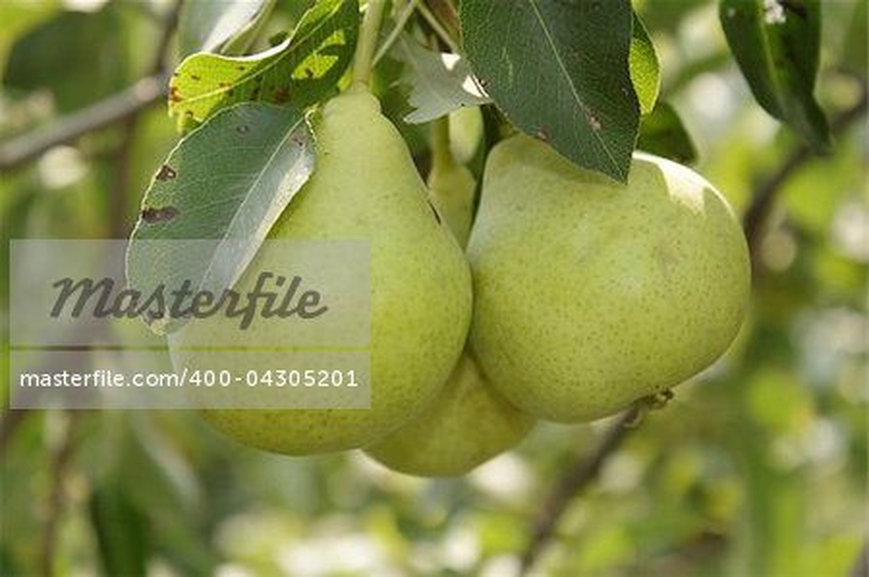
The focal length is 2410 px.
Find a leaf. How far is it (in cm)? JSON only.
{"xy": [219, 199], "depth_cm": 63.3}
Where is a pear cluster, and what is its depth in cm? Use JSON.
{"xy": [504, 296], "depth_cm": 65.0}
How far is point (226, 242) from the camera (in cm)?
62.3
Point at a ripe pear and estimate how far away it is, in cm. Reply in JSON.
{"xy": [398, 286], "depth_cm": 62.3}
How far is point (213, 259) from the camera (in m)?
0.623
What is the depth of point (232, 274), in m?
0.613
